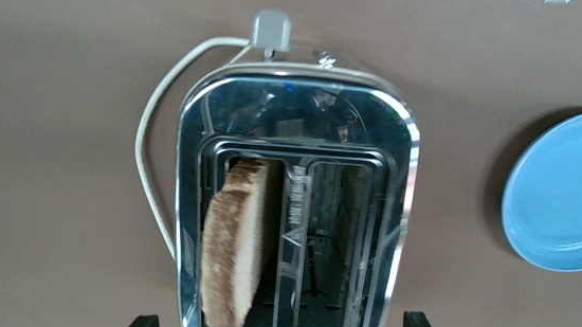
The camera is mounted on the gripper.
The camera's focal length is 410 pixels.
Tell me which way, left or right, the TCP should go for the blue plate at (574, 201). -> Looks like right.
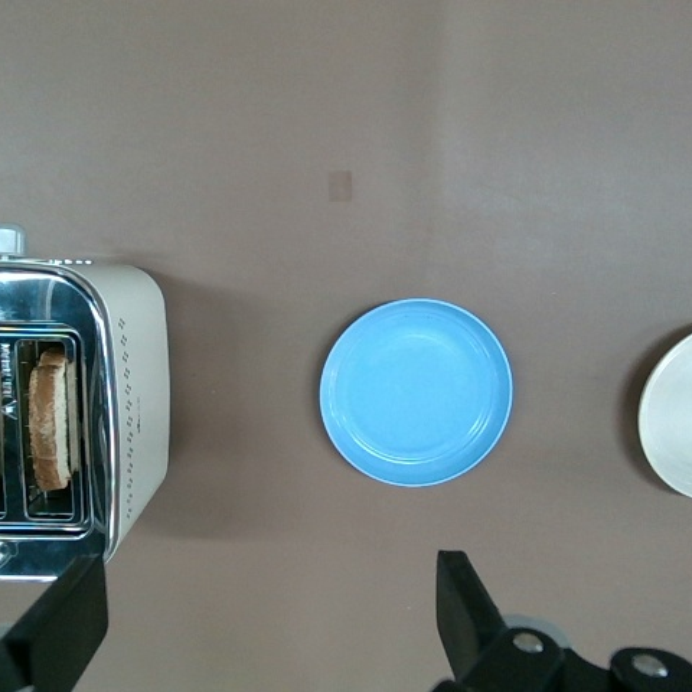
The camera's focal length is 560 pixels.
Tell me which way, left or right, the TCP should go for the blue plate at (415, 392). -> Looks like right.
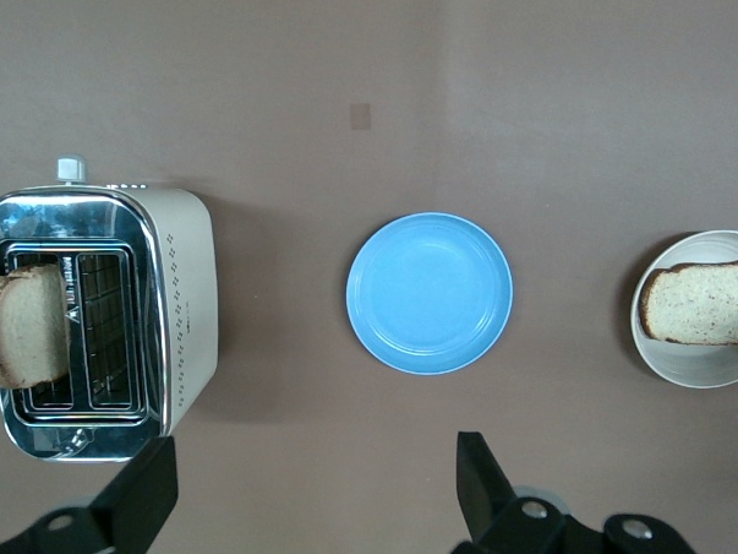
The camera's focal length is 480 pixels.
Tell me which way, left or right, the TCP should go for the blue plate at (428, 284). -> Looks like right.
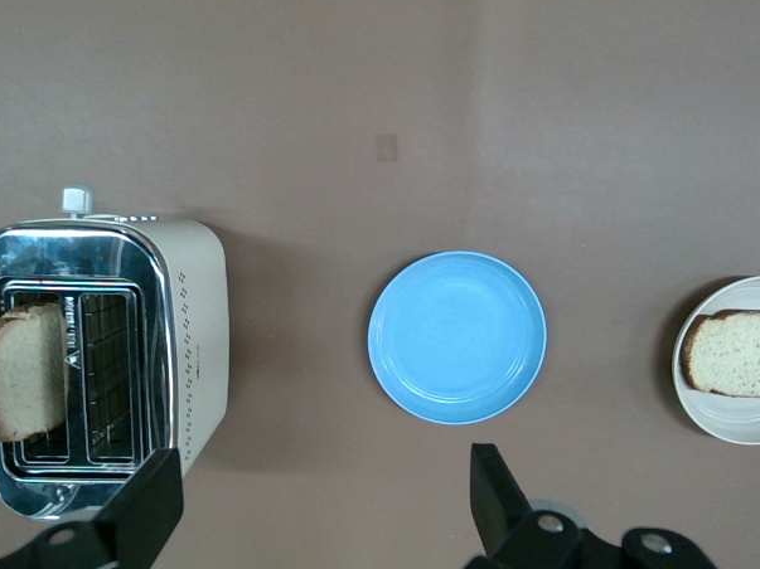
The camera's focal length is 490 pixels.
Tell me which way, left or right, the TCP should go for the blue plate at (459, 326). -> Looks like right.
